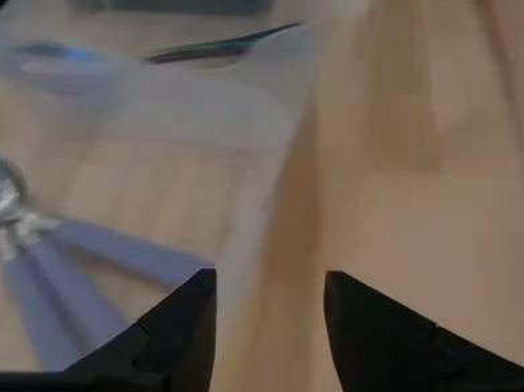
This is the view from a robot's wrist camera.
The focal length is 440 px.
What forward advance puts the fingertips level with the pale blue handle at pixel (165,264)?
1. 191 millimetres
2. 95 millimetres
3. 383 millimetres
2. 95 millimetres
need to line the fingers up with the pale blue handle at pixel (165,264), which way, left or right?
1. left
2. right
1. left
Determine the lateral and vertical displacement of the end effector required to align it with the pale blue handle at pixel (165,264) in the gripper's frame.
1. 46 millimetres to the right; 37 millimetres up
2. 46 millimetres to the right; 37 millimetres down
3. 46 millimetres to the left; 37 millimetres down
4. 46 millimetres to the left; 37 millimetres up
3. 46 millimetres to the left; 37 millimetres down
